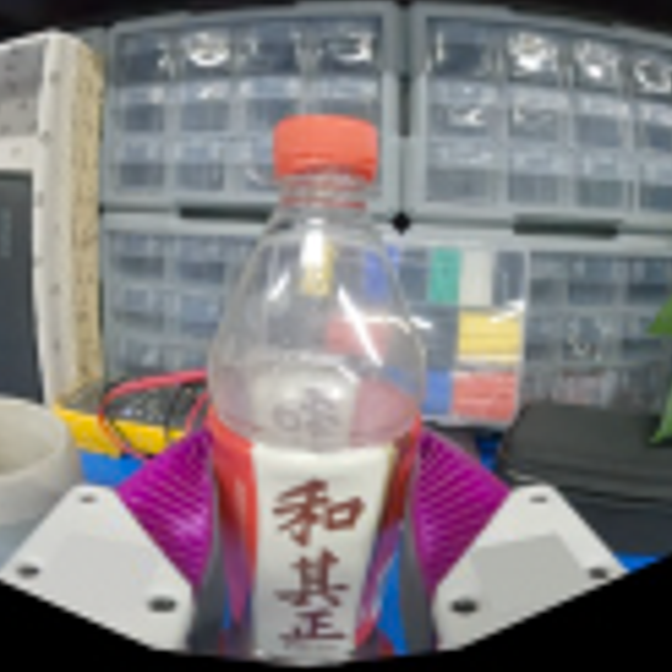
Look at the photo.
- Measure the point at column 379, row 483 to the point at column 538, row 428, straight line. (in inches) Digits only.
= 9.2
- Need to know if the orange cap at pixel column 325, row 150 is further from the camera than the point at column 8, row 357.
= no
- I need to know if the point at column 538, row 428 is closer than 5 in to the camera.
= no
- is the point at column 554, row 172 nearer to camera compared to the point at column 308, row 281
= no
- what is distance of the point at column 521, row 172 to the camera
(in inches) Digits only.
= 13.8
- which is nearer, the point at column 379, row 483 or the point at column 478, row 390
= point at column 379, row 483
